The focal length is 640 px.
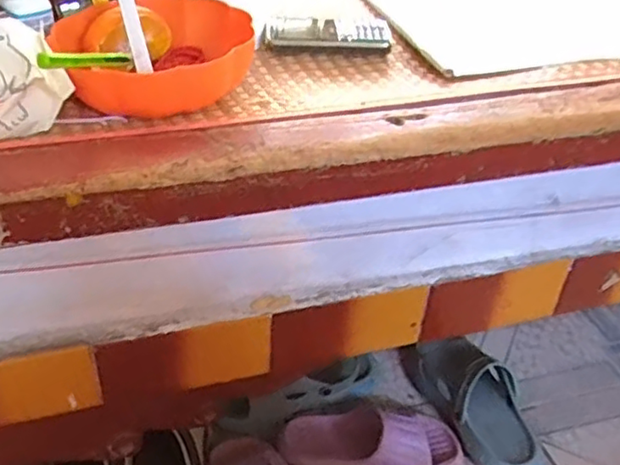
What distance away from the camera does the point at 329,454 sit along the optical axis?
94.5 cm

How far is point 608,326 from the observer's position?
118.1 centimetres

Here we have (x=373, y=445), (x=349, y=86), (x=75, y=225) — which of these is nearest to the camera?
(x=75, y=225)

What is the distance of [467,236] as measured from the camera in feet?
1.929

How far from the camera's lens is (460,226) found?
1.900 ft

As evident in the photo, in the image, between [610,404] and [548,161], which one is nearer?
[548,161]

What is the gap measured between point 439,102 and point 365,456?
58.4 cm

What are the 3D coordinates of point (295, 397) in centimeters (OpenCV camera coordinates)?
(-2.3, 24.9, 98.3)

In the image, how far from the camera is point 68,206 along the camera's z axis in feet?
1.367

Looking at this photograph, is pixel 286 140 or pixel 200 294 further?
pixel 200 294

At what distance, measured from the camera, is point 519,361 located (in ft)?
3.639

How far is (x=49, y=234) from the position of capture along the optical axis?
424 mm

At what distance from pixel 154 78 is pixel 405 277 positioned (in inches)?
11.00

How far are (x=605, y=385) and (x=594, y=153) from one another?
0.669 metres

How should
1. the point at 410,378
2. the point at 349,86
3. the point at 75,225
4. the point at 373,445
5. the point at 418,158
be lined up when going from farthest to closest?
the point at 410,378, the point at 373,445, the point at 349,86, the point at 418,158, the point at 75,225

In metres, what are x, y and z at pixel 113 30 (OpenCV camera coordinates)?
(-0.170, -0.175, 0.536)

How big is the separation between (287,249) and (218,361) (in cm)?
12.7

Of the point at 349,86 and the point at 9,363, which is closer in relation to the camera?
the point at 9,363

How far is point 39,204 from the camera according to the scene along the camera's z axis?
410 mm

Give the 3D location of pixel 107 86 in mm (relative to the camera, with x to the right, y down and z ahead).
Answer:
(-155, -112, 476)

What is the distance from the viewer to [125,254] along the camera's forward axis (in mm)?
488

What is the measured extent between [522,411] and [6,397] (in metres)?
0.797

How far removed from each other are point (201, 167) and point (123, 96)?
0.330 ft
